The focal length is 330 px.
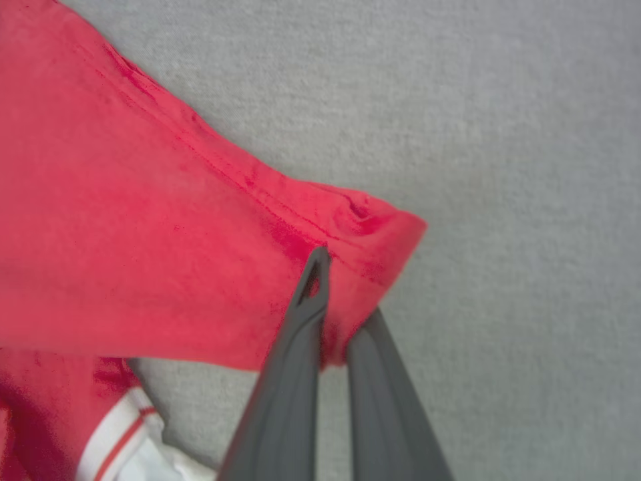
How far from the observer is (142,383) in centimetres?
15.7

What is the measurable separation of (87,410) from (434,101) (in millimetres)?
224

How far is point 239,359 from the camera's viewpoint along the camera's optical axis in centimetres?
15.2

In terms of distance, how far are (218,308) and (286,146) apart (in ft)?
0.281

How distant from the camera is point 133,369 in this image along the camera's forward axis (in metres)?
0.158

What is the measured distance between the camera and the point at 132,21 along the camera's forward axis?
185 mm

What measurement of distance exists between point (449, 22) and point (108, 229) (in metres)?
0.211

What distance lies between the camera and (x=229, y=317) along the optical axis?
153 mm

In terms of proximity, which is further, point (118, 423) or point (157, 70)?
point (157, 70)

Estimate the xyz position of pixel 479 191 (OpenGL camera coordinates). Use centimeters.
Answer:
(7.8, 2.4, -15.8)

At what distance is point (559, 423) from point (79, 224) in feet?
0.824

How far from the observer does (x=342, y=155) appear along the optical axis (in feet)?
0.535

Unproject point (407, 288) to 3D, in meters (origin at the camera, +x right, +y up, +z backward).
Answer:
(0.041, -0.022, -0.153)

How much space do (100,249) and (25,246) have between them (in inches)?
1.62

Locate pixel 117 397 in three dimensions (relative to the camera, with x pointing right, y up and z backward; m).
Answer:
(-0.091, -0.071, -0.147)

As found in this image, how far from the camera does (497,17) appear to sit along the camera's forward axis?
175mm

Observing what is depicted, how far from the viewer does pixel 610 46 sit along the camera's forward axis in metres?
0.170

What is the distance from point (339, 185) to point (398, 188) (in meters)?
0.029

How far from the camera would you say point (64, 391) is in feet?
0.500

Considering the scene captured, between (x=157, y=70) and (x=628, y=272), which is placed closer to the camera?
(x=628, y=272)
